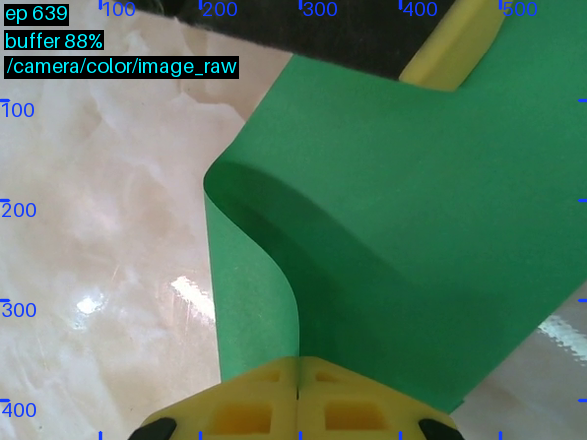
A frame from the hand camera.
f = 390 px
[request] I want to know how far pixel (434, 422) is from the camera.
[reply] 6.1 centimetres
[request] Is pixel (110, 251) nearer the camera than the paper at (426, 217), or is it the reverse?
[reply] the paper at (426, 217)
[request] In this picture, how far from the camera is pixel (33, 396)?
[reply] 15.0 centimetres
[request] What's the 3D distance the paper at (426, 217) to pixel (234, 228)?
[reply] 5.6 centimetres
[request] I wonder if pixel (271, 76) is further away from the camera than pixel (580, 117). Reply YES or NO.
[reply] YES
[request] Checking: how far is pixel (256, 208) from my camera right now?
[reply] 11.8 centimetres
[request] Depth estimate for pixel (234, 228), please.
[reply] 11.9 centimetres
